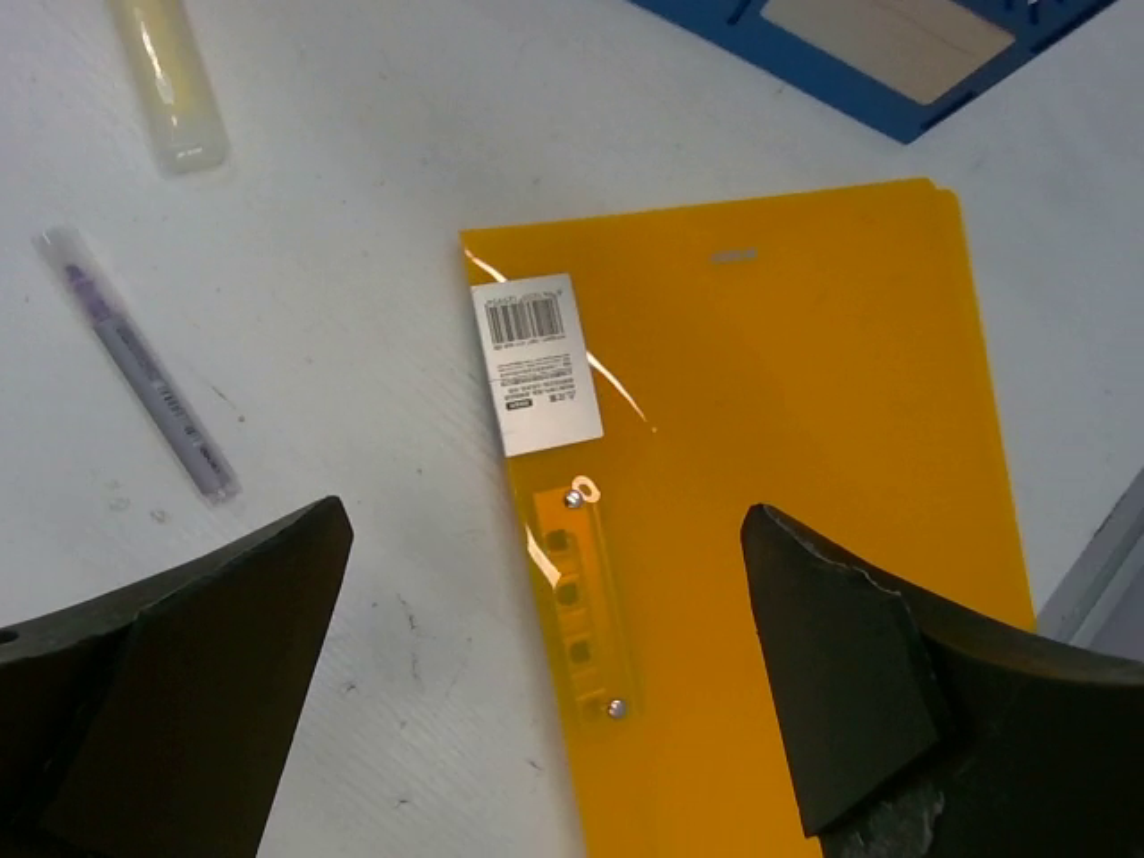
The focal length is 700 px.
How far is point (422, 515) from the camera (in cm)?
28.9
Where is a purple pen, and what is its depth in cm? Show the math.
Pixel: (142, 358)
Opposite edges: (49, 230), (230, 498)
Size in pixels = √((230 − 49)² + (498 − 230)²) = 323 px
Actual size ≈ 12.5 cm
Depth = focal length × actual size ÷ size in pixels = 700 × 12.5 ÷ 323 = 27.1 cm
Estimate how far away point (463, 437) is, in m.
0.294
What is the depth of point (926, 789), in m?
0.074
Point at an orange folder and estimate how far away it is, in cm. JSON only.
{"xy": [787, 449], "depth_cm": 31.9}
